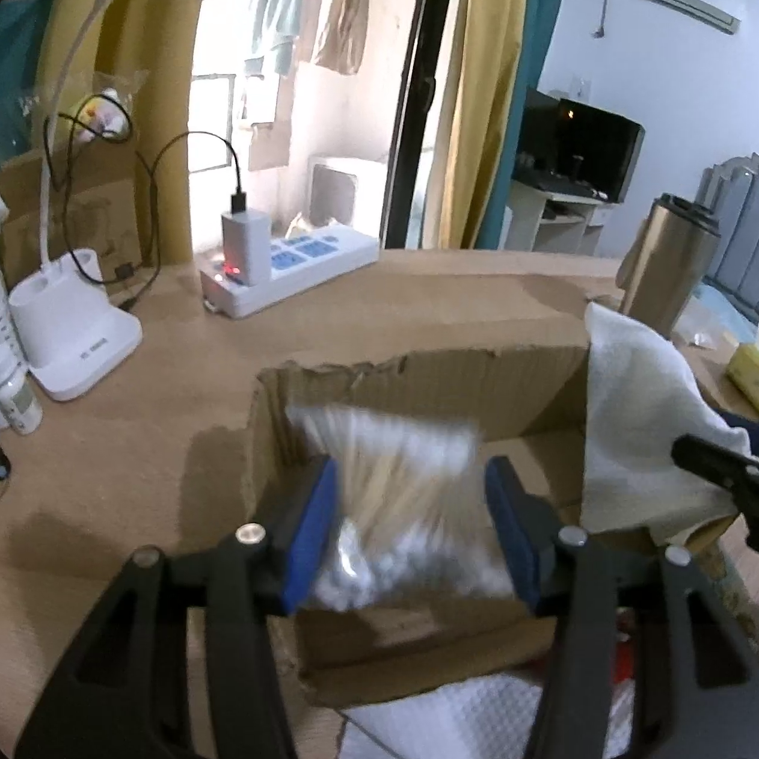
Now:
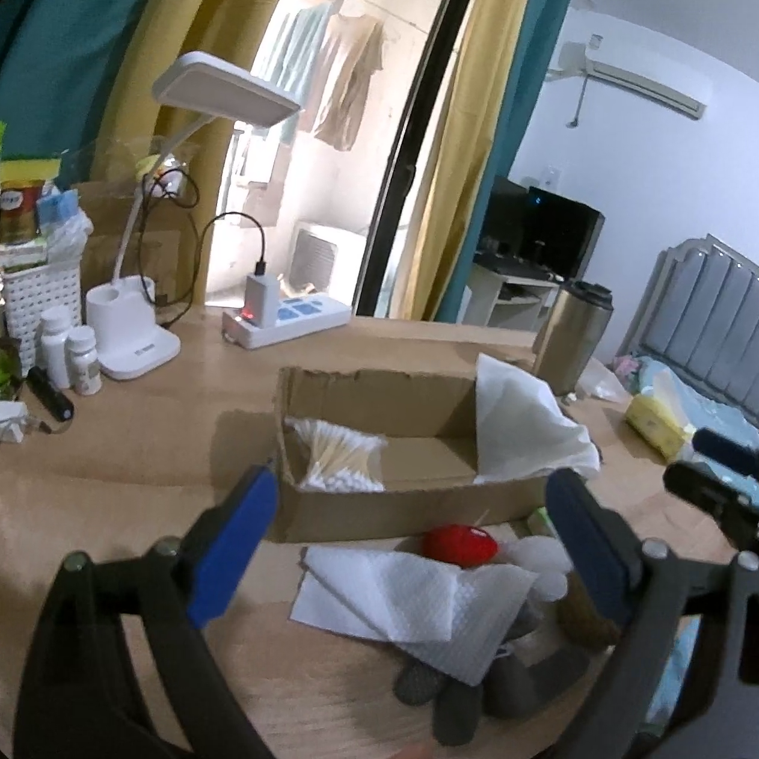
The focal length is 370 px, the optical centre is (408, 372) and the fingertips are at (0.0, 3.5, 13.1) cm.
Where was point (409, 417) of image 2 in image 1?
[490, 411]
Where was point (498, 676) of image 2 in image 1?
out of view
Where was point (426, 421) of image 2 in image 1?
[513, 415]
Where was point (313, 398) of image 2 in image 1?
[330, 401]
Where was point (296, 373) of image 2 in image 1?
[290, 376]
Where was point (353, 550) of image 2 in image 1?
[421, 696]
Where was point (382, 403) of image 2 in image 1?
[450, 395]
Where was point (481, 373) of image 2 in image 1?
[596, 336]
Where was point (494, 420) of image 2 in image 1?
[614, 410]
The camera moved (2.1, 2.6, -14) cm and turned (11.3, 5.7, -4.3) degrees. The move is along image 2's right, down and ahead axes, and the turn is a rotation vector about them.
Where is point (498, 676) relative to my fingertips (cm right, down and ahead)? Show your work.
Same point in image 1: out of view, so can't triangulate
Depth by eye: about 15.0 cm
Right of the camera: about 5.1 cm
Down from the camera: about 17.1 cm
From the fingertips = (right, down, depth) - fingertips = (5.1, 17.1, 15.0) - (0.0, 3.5, 13.1) = (5.1, 13.6, 1.9) cm
Would the fingertips close on that exact spot? no
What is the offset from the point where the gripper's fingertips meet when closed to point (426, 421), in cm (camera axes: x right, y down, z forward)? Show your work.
Same point in image 1: (513, 415)
Lens distortion: small
With the camera's turn undone = (513, 415) rotated by (-11.3, -5.7, 4.3) degrees = (472, 497)
Disparity in y = 497 - 421 = 76 px
Pixels from centre = 497 - 372 = 125 px
Depth = (focal length * move down - pixels from centre * move ahead) / disparity = (370 * 2.6 - 125 * (-14)) / 76 = (962 - (-1750)) / 76 = 2712 / 76 = 35.7 cm
Right of the camera = (x - centre x) * depth / focal length = (426 - 408) * 35.7 / 370 = 1.7 cm
Down from the camera = (y - centre y) * depth / focal length = (421 - 372) * 35.7 / 370 = 4.7 cm
From the fingertips = (right, down, depth) - fingertips = (1.7, 4.7, 35.7) - (0.0, 3.5, 13.1) = (1.7, 1.2, 22.6) cm
Would the fingertips close on that exact spot? no
